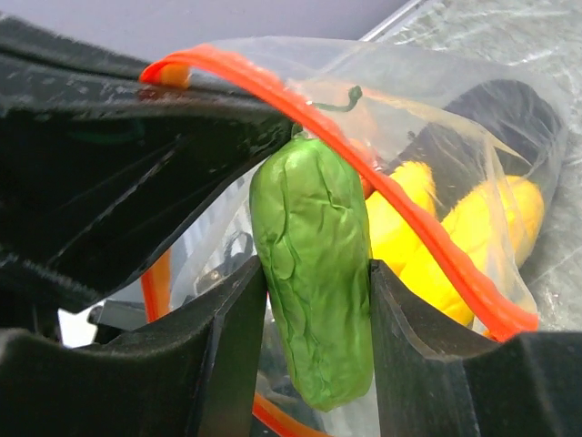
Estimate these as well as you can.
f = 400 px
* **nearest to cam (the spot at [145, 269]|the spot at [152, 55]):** The spot at [145, 269].
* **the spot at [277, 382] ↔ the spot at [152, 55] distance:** 35.1 cm.
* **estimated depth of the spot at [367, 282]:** 13.5 cm.
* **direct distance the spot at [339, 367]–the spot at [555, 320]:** 19.5 cm.
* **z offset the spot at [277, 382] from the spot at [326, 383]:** 19.2 cm.
